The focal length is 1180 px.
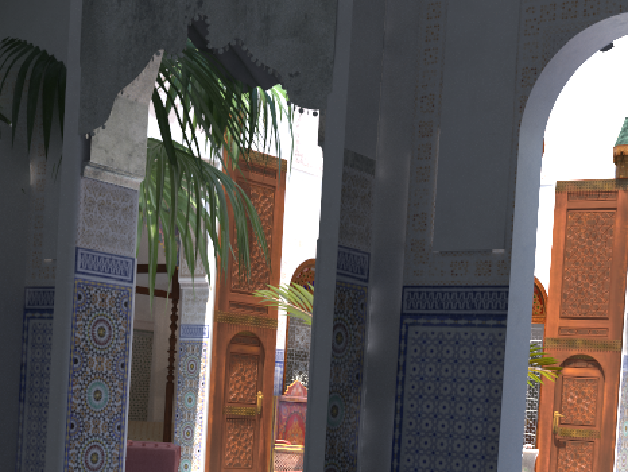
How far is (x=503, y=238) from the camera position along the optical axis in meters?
3.59

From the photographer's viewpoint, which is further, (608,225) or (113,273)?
(608,225)

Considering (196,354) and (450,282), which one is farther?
(196,354)

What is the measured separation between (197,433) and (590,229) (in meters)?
3.11

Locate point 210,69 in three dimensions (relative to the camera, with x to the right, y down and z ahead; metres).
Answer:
(-0.41, -0.67, 5.17)

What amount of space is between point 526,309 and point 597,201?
5.12 meters

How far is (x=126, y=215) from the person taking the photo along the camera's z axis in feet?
14.9

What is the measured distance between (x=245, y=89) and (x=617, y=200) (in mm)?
3852

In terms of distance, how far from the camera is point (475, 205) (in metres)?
3.67

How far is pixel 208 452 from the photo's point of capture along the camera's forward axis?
8.02m

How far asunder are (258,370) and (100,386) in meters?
4.06

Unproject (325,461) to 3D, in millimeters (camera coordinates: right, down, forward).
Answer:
(31, 702, 3665)

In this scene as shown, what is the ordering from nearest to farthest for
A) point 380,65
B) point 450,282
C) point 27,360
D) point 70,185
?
point 450,282 → point 380,65 → point 70,185 → point 27,360

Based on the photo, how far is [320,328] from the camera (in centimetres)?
361

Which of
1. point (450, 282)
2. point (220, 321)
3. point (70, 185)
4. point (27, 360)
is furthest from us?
point (220, 321)

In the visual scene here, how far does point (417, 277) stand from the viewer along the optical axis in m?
3.77

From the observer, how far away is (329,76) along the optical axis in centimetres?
373

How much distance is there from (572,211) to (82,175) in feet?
16.0

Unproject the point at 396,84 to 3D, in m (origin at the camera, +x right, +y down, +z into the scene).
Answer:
(0.27, -0.48, 3.95)

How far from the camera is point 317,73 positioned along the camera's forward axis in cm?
376

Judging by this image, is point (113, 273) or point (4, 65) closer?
point (113, 273)

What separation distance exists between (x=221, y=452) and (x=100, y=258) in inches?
155

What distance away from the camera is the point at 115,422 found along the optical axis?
175 inches
